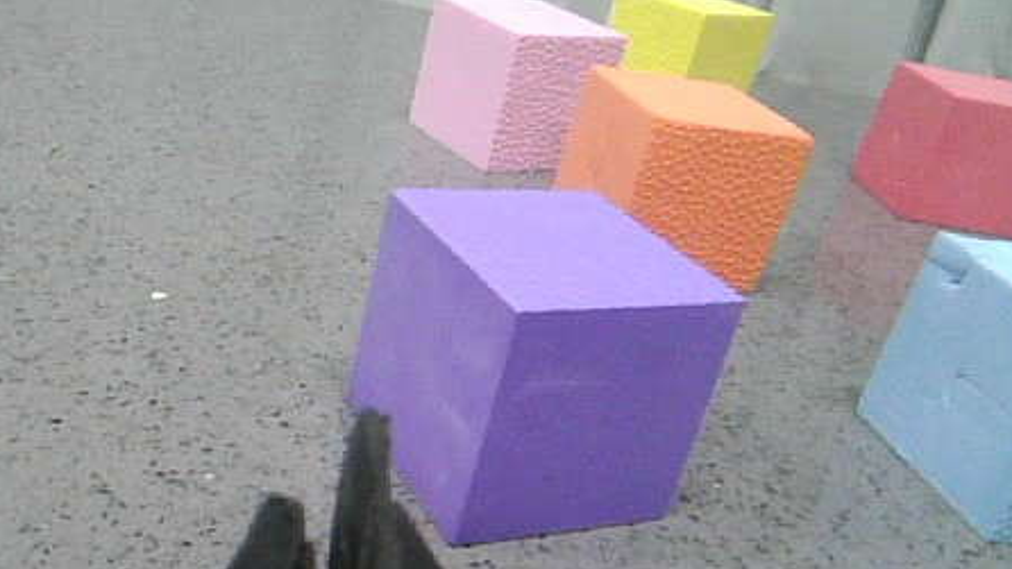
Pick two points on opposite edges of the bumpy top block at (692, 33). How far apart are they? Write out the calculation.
True size ≈ 8.1 cm
Edge pixels: (612, 18), (763, 47)
Size in the image = √((763 - 612)² + (47 - 18)²) = 154 px
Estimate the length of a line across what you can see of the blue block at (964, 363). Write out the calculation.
True size ≈ 7.4 cm
Edge pixels: (964, 236), (964, 517)
Size in the image = 517 - 236 = 281 px
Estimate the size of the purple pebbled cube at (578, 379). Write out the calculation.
True size ≈ 8.1 cm
Edge pixels: (360, 333), (704, 407)
Size in the image = √((704 - 360)² + (407 - 333)²) = 352 px
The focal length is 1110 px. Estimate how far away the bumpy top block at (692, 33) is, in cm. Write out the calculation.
Depth = focal length · true size / size in the image = 1110 · 8.1 / 154 = 58.4 cm
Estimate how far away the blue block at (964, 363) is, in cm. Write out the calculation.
Depth = focal length · true size / size in the image = 1110 · 7.4 / 281 = 29.2 cm
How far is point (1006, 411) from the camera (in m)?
0.279
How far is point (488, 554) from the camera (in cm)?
24.0
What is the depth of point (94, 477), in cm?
23.9
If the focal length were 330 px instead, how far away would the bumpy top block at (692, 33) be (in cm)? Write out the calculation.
Depth = focal length · true size / size in the image = 330 · 8.1 / 154 = 17.4 cm
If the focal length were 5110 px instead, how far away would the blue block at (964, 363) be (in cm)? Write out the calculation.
Depth = focal length · true size / size in the image = 5110 · 7.4 / 281 = 134.6 cm
